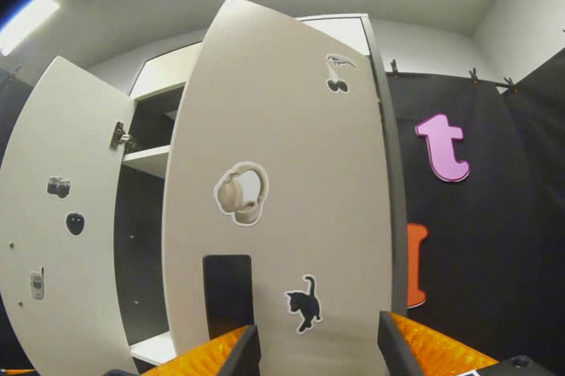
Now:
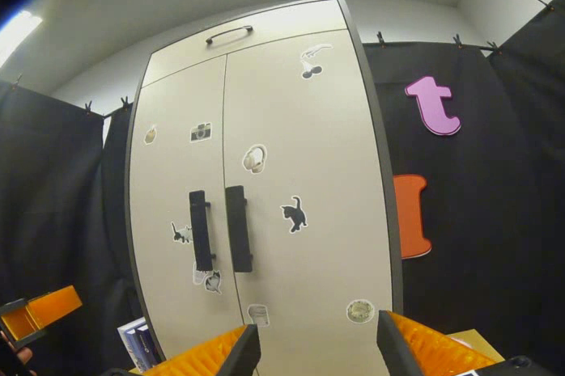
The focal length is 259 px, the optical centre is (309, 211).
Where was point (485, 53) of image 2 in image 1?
[500, 90]
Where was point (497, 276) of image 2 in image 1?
[489, 329]
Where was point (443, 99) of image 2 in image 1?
[454, 140]
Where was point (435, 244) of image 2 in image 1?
[430, 296]
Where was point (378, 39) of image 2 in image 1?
[392, 68]
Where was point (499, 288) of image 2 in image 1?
[489, 340]
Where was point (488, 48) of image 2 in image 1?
[504, 84]
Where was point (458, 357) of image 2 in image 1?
on the gripper
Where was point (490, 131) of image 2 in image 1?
[499, 178]
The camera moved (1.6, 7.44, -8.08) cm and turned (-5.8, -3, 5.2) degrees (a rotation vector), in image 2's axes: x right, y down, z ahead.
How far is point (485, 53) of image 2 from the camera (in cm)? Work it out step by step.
Match in image 1: (500, 90)
Lens distortion: too large to triangulate
Depth ≈ 78.6 cm
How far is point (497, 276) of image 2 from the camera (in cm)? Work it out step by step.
Match in image 1: (489, 329)
Lens distortion: too large to triangulate
Depth ≈ 77.0 cm
